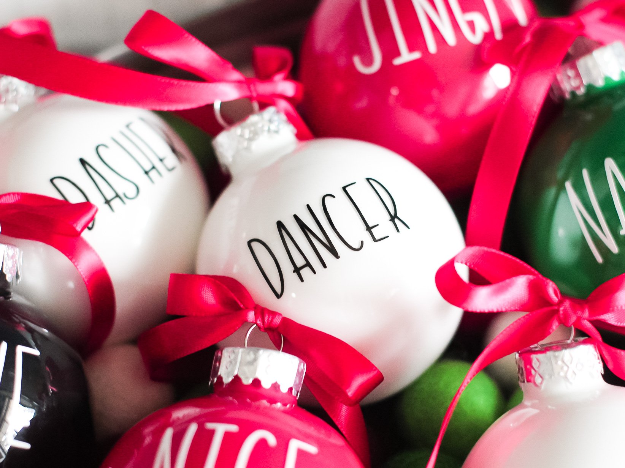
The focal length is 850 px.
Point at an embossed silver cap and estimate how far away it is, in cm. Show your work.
Position in the image: (259, 368)
Opposite edges: (213, 361), (303, 374)
Apparent span = √((303 − 213)² + (374 − 361)²) = 91 px
Actual span ≈ 2.5 cm
Distance = focal length × actual span / apparent span = 850 × 2.5 / 91 = 23.4 cm
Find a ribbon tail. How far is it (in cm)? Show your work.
Position in the image: (514, 134)
Opposite edges: (473, 243), (554, 27)
Apparent span = √((554 − 473)² + (243 − 27)²) = 231 px
Actual span ≈ 7.7 cm
Distance = focal length × actual span / apparent span = 850 × 7.7 / 231 = 28.3 cm
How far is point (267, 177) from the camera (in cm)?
26.3
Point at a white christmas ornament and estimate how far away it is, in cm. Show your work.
Position in the image: (335, 243)
Opposite edges: (217, 140), (449, 339)
Apparent span = √((449 − 217)² + (339 − 140)²) = 306 px
Actual span ≈ 9.1 cm
Distance = focal length × actual span / apparent span = 850 × 9.1 / 306 = 25.3 cm
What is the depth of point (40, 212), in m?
0.251
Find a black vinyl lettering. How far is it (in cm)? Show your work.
Position in the image: (318, 238)
Opposite edges: (295, 213), (335, 258)
Apparent span = √((335 − 295)² + (258 − 213)²) = 60 px
Actual span ≈ 1.8 cm
Distance = focal length × actual span / apparent span = 850 × 1.8 / 60 = 25.5 cm
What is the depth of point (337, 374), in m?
0.243
